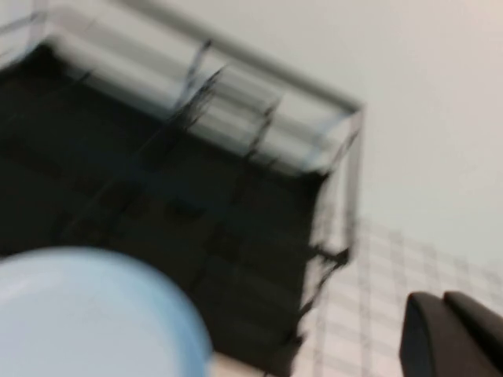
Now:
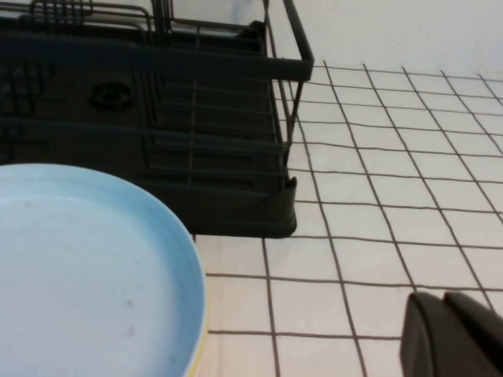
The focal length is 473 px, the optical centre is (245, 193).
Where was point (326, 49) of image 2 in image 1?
[370, 209]
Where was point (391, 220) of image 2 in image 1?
out of view
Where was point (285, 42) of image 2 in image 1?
[337, 192]
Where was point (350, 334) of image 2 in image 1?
out of view
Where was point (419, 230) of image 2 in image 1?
out of view
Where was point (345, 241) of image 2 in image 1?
out of view
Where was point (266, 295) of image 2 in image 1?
out of view
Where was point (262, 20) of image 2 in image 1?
[323, 169]
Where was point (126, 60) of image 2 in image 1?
[223, 210]
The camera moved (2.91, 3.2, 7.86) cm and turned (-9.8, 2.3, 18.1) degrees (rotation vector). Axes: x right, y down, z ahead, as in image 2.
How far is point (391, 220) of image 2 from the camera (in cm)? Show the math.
In image 1: out of view, so can't triangulate
Depth by eye ≈ 36.6 cm
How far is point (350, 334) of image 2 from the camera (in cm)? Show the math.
In image 1: out of view, so can't triangulate
Depth by eye ≈ 28.8 cm
